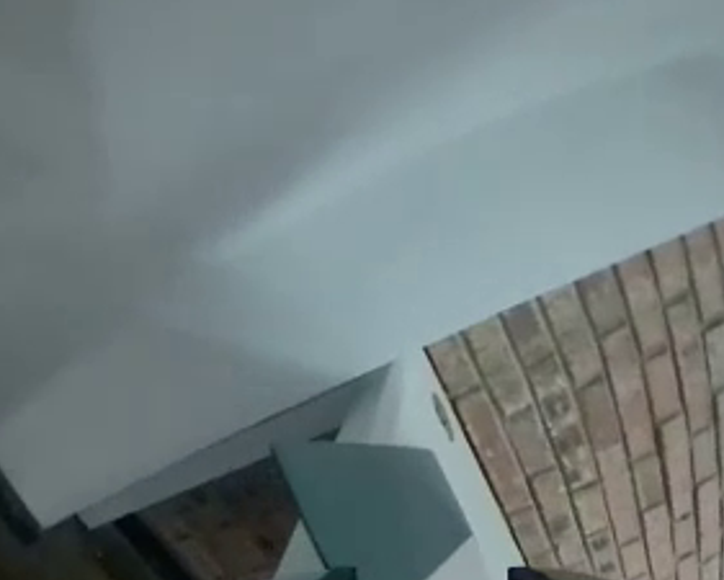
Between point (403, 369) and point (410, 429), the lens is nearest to point (410, 429).
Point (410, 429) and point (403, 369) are 84 mm apart.
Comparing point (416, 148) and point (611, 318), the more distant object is point (611, 318).
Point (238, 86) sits 306 mm from the camera.
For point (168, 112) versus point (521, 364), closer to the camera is point (168, 112).
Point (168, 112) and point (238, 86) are 63 mm apart.
